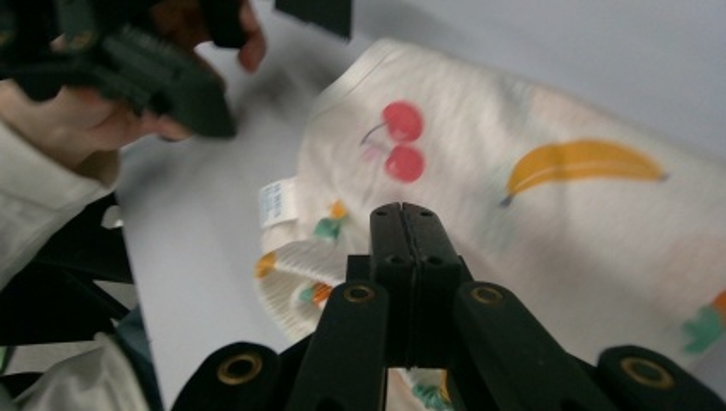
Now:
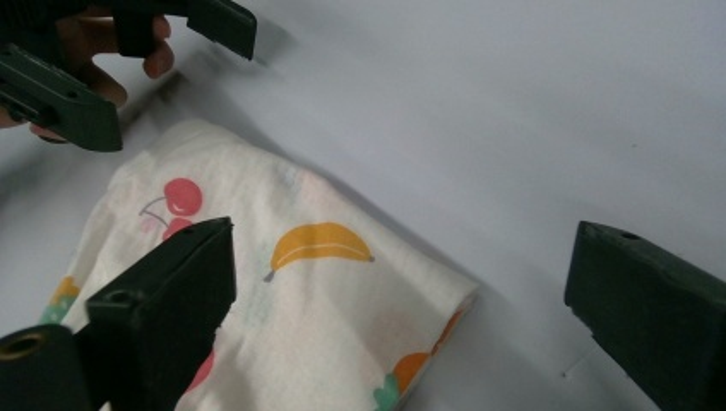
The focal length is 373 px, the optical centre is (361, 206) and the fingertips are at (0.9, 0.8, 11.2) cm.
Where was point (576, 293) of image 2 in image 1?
out of view
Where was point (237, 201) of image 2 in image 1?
[461, 122]
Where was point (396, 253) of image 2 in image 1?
[703, 169]
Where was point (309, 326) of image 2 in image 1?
[568, 253]
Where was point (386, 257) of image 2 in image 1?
[687, 175]
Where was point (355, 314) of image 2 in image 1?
[638, 240]
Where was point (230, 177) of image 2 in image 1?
[451, 95]
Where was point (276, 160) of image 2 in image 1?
[501, 73]
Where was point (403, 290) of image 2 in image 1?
[719, 212]
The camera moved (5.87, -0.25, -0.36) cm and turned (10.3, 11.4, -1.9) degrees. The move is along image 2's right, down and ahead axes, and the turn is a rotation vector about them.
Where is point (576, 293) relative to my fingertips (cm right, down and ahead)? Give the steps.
Match in image 1: out of view, so can't triangulate
Estimated depth ≈ 8.5 cm
Right of the camera = (x - centre x) · depth / focal length = (576 - 361) · 8.5 / 373 = 4.9 cm
Down from the camera = (y - centre y) · depth / focal length = (293 - 206) · 8.5 / 373 = 2.0 cm
From the fingertips = (right, down, depth) - fingertips = (4.9, 2.0, 8.5) - (0.9, 0.8, 11.2) = (4.0, 1.2, -2.7) cm
Between the fingers? maybe
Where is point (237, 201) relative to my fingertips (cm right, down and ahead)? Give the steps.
Match in image 1: (461, 122)
Lens distortion: small
With the camera's turn undone = (461, 122) rotated by (-10.3, -11.4, 1.9) degrees = (384, 194)
Disparity in x = 384 - 237 = 147 px
Pixels from centre = 384 - 361 = 23 px
Depth = (focal length · move right - pixels from centre · move ahead) / disparity = (373 · 5.87 - 23 · (-0.36)) / 147 = (2189.51 - (-8.28)) / 147 = 2197.79 / 147 = 15.0 cm
Right of the camera = (x - centre x) · depth / focal length = (237 - 361) · 15.0 / 373 = -5.0 cm
Down from the camera = (y - centre y) · depth / focal length = (201 - 206) · 15.0 / 373 = -0.2 cm
From the fingertips = (right, down, depth) - fingertips = (-5.0, -0.2, 15.0) - (0.9, 0.8, 11.2) = (-5.9, -1.0, 3.8) cm
Between the fingers? no
